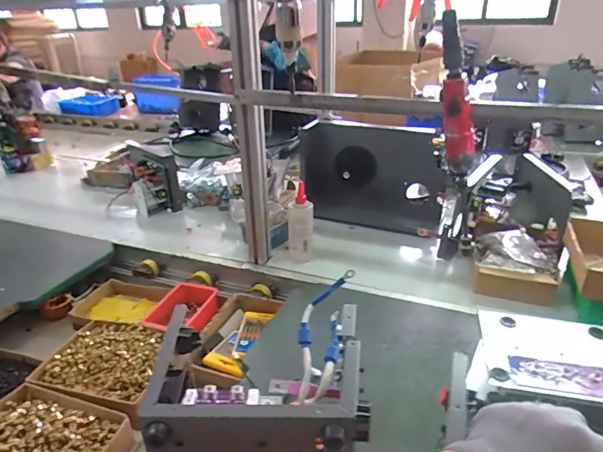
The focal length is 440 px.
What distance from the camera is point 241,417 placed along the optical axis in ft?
1.368

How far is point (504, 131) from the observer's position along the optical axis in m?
1.568

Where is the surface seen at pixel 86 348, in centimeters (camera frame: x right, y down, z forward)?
(-37.9, 21.7, 77.2)

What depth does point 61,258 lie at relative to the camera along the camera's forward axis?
1041 millimetres

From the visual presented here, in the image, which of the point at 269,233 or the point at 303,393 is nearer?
the point at 303,393

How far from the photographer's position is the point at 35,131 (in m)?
1.583

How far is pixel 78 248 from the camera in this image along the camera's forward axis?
3.528ft

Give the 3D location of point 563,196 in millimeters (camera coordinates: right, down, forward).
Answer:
(570, -65, 954)

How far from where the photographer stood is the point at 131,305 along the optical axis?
940mm

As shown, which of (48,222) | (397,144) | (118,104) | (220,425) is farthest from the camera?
(118,104)

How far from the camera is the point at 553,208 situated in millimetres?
971

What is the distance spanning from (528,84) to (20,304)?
6.535ft

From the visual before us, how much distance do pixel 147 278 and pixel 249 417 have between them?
2.194 feet

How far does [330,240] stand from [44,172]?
111.6cm

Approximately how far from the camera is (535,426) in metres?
0.312

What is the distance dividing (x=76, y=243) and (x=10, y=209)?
0.349m

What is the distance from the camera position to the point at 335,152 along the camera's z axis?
3.564ft

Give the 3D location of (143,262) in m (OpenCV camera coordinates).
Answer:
(-0.367, 0.084, 1.018)

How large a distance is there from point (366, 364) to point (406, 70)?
6.672 feet

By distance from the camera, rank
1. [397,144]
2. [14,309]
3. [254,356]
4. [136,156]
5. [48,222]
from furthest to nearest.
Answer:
[136,156] > [48,222] > [397,144] > [14,309] > [254,356]

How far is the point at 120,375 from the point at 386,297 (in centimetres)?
48.6

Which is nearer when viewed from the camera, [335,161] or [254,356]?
[254,356]

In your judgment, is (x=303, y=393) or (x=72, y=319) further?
(x=72, y=319)
